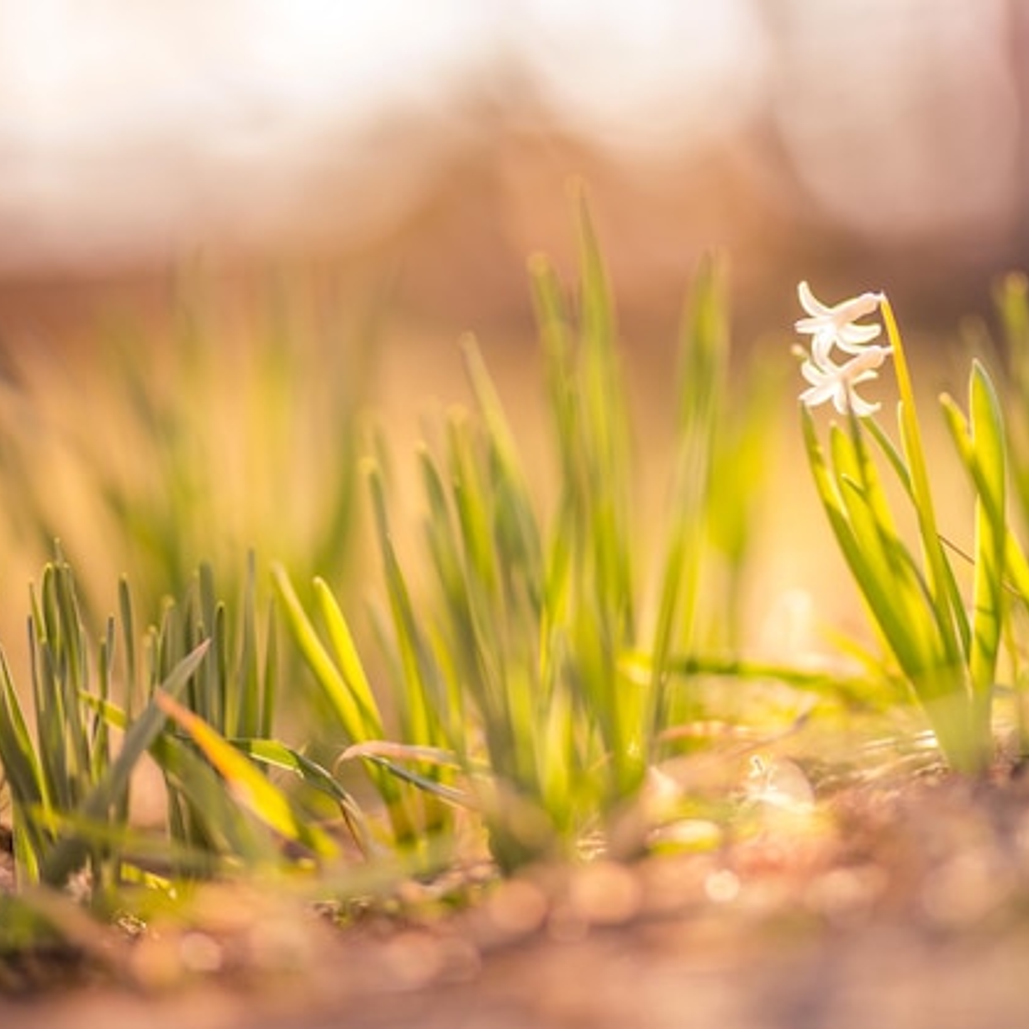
Camera distance of the grass clump at pixel (x=539, y=590)? -> approximately 30.3 in
From the camera, how far is the white flower at pixel (x=837, y=324)? -> approximately 27.6 in
Please tell me the depth of point (x=57, y=714) as seen from the camera. -> approximately 26.6 in
How far does the camera sit from point (x=50, y=783)? -> approximately 27.0 in
Is it more than 10 in from the camera to point (x=845, y=702)? (Y/N) -> Y
